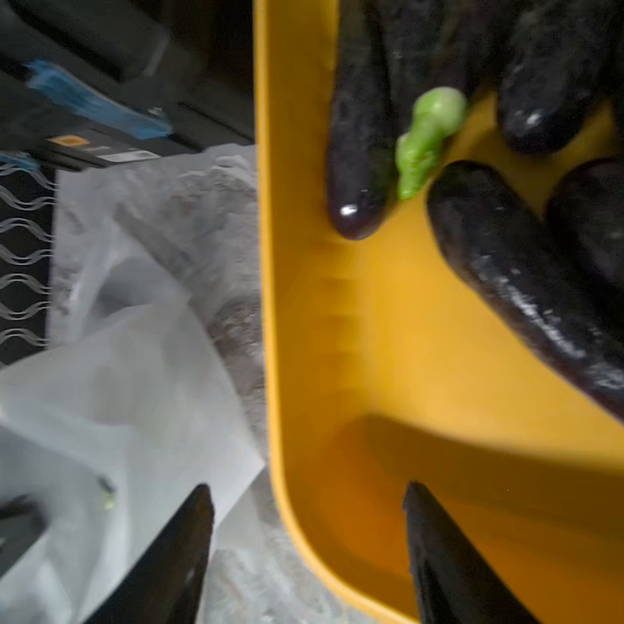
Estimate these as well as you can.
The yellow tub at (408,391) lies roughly 13.1 centimetres from the fingertips.
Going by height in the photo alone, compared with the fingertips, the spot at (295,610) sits lower.
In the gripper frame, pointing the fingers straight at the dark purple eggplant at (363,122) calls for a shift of 2.6 centimetres to the right and 8.6 centimetres up.
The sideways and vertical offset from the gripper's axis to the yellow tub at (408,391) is 5.7 centimetres to the right and 5.0 centimetres down.
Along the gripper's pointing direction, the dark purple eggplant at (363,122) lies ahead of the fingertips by 15.0 centimetres.
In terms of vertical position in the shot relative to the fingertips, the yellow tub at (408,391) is further up.
